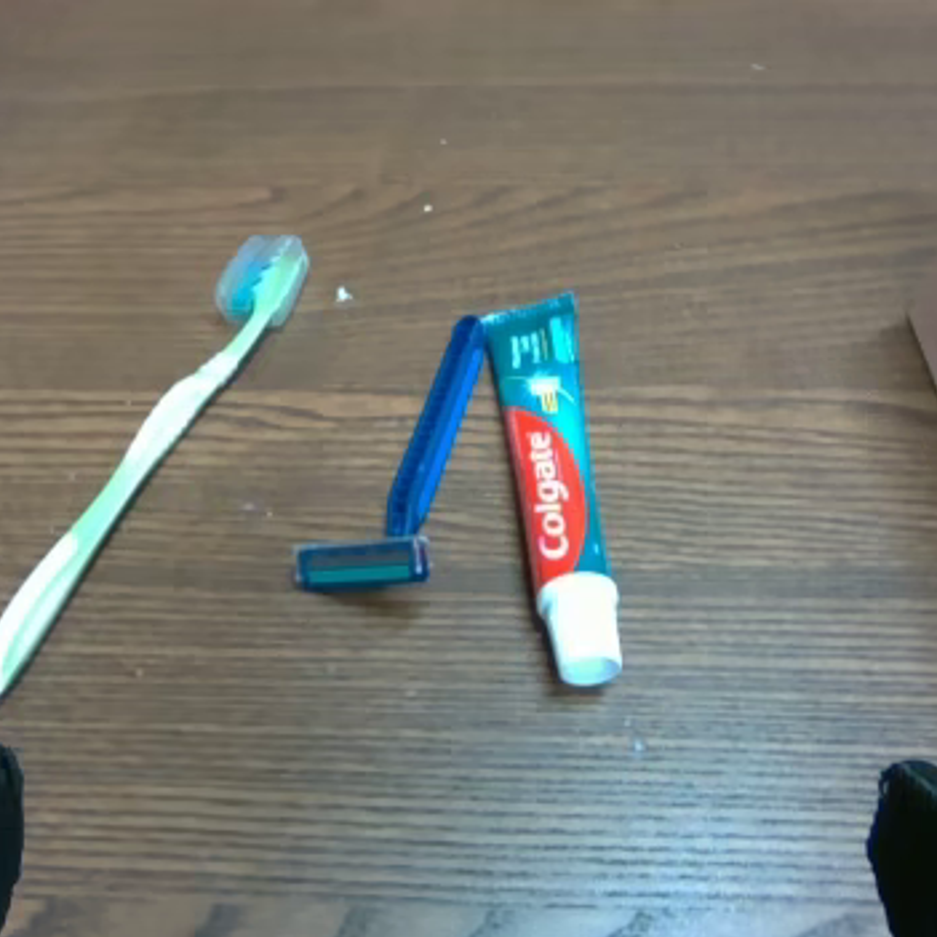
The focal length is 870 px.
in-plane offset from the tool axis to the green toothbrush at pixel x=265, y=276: 69 millimetres left, 2 millimetres up
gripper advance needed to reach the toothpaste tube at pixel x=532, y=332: 216 millimetres
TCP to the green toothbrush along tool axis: 244 millimetres
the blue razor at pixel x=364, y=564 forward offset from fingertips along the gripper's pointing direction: 135 millimetres
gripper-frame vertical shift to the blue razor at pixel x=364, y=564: 54 millimetres down
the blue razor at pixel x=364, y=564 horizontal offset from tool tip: 25 millimetres left
